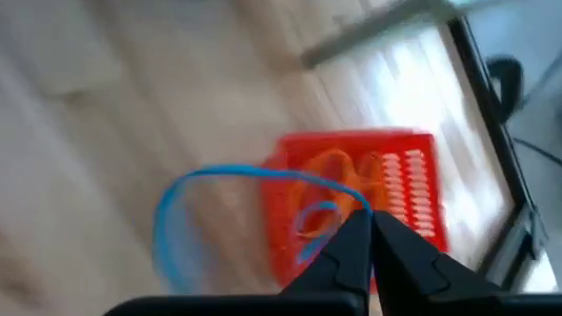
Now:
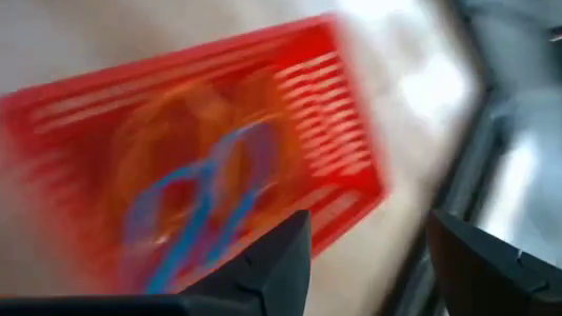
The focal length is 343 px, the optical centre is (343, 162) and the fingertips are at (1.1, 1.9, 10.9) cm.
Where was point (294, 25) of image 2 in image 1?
[397, 130]
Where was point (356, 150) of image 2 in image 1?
[426, 220]
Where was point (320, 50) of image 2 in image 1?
[410, 146]
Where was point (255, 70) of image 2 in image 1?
[371, 150]
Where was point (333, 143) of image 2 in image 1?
[410, 210]
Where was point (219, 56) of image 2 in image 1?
[354, 138]
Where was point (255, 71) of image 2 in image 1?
[371, 151]
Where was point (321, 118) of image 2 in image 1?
[405, 191]
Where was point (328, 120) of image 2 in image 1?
[413, 192]
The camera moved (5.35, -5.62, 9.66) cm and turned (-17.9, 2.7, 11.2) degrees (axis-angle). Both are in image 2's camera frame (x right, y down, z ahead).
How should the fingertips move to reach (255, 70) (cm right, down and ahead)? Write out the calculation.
Match in image 1: (371, 150)
Lens distortion: small
Without the rotation = (371, 150) rotated by (17.9, -2.7, -11.2) degrees = (342, 35)
Parallax in x = 342 - 255 = 87 px
Pixels from centre = 342 - 343 = -1 px
Depth = (focal length * move right - pixels from centre * move ahead) / parallax = (343 * 5.35 - (-1) * 9.66) / 87 = (1835.05 - (-9.66)) / 87 = 1844.71 / 87 = 21.2 cm
Right of the camera = (x - centre x) * depth / focal length = (255 - 343) * 21.2 / 343 = -5.4 cm
Down from the camera = (y - centre y) * depth / focal length = (70 - 162) * 21.2 / 343 = -5.7 cm
Offset = (right, down, depth) - fingertips = (-5.4, -5.7, 21.2) - (1.1, 1.9, 10.9) = (-6.5, -7.6, 10.3) cm
Between the fingers? no
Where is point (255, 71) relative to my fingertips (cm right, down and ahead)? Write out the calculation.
Match in image 1: (371, 151)
Lens distortion: small
Without the rotation = (371, 151) rotated by (17.9, -2.7, -11.2) degrees = (342, 36)
Parallax in x = 342 - 255 = 87 px
Pixels from centre = 342 - 343 = -1 px
Depth = (focal length * move right - pixels from centre * move ahead) / parallax = (343 * 5.35 - (-1) * 9.66) / 87 = (1835.05 - (-9.66)) / 87 = 1844.71 / 87 = 21.2 cm
Right of the camera = (x - centre x) * depth / focal length = (255 - 343) * 21.2 / 343 = -5.4 cm
Down from the camera = (y - centre y) * depth / focal length = (71 - 162) * 21.2 / 343 = -5.6 cm
Offset = (right, down, depth) - fingertips = (-5.4, -5.6, 21.2) - (1.1, 1.9, 10.9) = (-6.5, -7.5, 10.3) cm
Between the fingers? no
